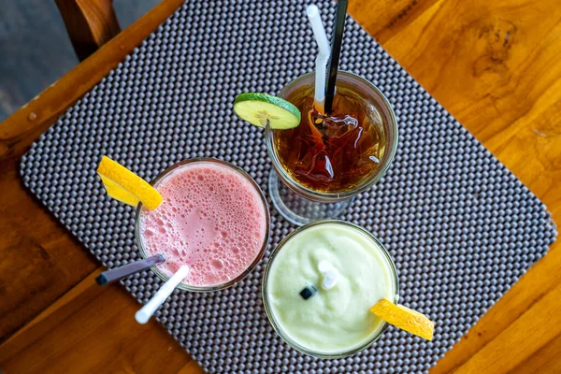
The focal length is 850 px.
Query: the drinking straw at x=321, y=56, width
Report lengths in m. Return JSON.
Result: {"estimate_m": 0.007}
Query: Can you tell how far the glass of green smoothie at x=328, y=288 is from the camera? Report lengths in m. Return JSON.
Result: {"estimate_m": 0.515}
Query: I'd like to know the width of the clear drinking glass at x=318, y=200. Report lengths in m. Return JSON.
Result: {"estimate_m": 0.074}
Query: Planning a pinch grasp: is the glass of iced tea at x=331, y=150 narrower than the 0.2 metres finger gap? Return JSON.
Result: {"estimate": true}
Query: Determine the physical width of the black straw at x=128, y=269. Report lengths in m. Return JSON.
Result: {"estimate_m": 0.005}
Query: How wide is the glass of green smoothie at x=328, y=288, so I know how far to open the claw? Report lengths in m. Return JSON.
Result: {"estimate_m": 0.083}
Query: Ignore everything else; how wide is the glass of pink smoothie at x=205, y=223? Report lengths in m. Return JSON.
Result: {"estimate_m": 0.083}
